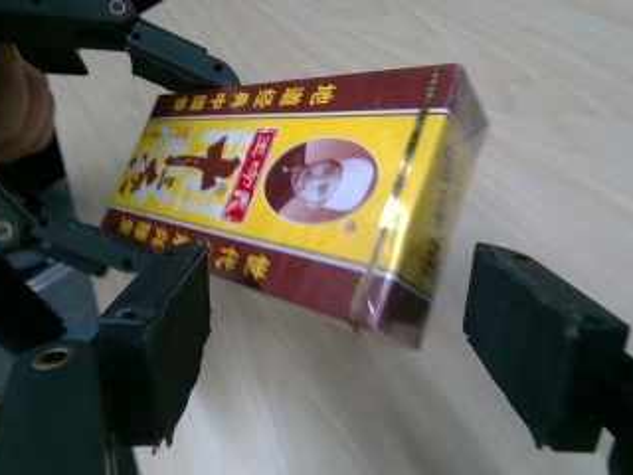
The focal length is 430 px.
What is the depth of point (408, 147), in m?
0.092
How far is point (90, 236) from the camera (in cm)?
13.0
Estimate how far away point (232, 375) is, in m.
0.186
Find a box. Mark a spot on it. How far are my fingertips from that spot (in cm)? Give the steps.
Where the fingertips would meet: pixel (329, 270), depth ≈ 11.2 cm
Box: pixel (307, 171), depth ≈ 10.7 cm
Ahead = object depth - fingertip depth = 10.7 - 11.2 = -0.5 cm
Right of the fingertips ≈ -0.6 cm
Down from the fingertips ≈ -2.5 cm
Distance = √(ahead² + right² + down²) = √((-0.5)² + (-0.6)² + (-2.5)²) = 2.6 cm
